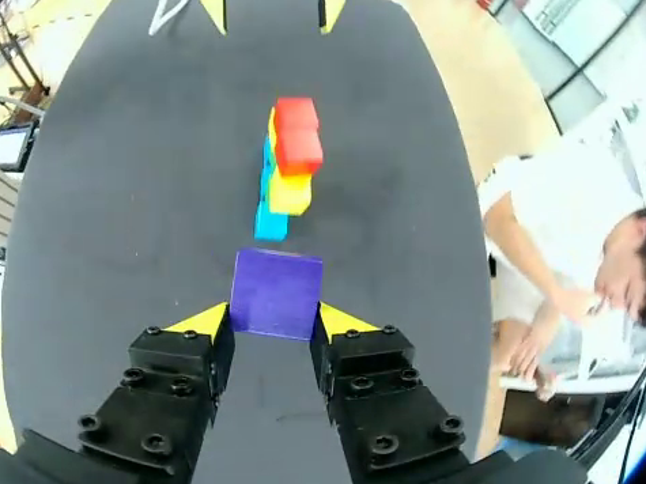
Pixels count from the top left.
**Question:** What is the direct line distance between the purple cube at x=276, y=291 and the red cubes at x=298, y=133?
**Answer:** As the crow flies, the purple cube at x=276, y=291 to the red cubes at x=298, y=133 is 15.8 centimeters.

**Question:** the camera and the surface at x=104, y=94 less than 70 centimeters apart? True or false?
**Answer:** true

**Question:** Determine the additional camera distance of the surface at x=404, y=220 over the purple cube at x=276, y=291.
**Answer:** Relative to the purple cube at x=276, y=291, the surface at x=404, y=220 is further back by 27.6 centimeters.

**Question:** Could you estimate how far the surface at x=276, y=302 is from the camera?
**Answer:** The estimated depth of the surface at x=276, y=302 from the camera is 9.0 centimeters.

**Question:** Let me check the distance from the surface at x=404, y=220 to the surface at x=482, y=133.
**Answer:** The estimated distance from the surface at x=482, y=133 to the surface at x=404, y=220 is 176.3 centimeters.

